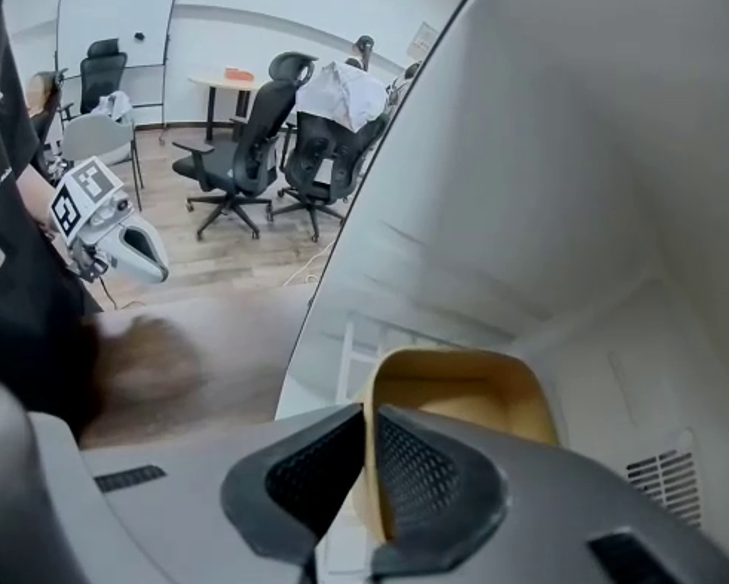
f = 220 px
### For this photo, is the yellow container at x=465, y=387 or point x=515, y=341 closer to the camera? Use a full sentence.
Of the yellow container at x=465, y=387 and point x=515, y=341, the camera is closer to the yellow container at x=465, y=387.

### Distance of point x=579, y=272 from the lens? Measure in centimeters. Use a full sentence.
The depth of point x=579, y=272 is 11.8 centimeters.

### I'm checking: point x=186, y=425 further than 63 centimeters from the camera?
no

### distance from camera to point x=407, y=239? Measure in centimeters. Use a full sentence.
Measured from the camera, point x=407, y=239 is 12.5 centimeters away.

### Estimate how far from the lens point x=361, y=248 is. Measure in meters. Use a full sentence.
From the viewpoint of this photo, point x=361, y=248 is 0.136 meters away.

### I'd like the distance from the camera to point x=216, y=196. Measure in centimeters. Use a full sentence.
From where the picture was taken, point x=216, y=196 is about 143.5 centimeters away.

